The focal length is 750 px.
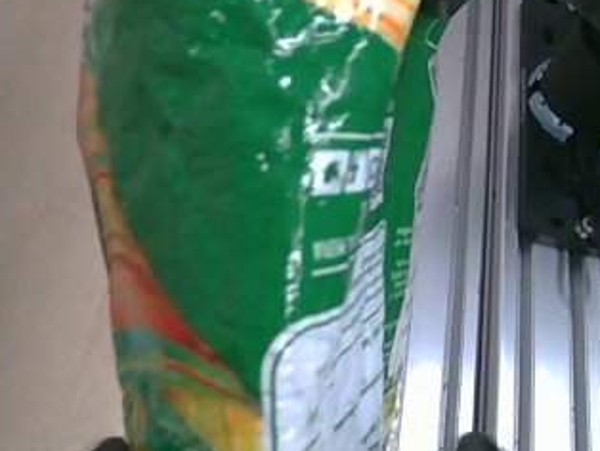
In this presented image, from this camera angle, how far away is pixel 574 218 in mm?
422

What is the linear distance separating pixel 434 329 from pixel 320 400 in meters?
0.32

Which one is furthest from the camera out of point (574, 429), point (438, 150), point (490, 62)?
point (490, 62)

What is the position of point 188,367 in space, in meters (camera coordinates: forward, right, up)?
(0.072, -0.011, -0.014)

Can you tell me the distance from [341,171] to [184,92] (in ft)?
0.05

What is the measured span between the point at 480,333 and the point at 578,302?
2.45 inches

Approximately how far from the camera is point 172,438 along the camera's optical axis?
75 mm

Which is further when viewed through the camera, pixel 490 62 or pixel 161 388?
pixel 490 62

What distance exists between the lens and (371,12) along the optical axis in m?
0.07

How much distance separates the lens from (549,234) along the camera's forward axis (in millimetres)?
417

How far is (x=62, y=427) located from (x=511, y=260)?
0.809 ft

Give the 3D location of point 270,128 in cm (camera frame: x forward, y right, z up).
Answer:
(6.4, -0.3, 0.8)

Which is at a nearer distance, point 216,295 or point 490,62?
point 216,295

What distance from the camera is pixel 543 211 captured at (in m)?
0.42

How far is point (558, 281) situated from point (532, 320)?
3.1 centimetres

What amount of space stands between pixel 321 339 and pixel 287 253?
0.40 inches

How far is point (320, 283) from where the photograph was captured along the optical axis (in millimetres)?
70

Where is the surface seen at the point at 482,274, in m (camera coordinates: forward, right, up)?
(0.404, 0.098, -0.026)

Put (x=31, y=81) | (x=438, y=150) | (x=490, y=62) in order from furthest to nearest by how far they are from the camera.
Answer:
(x=490, y=62), (x=438, y=150), (x=31, y=81)

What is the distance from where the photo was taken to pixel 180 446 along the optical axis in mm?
75

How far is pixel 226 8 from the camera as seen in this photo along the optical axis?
6.3 cm

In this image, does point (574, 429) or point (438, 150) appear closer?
point (574, 429)

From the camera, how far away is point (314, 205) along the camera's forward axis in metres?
0.07
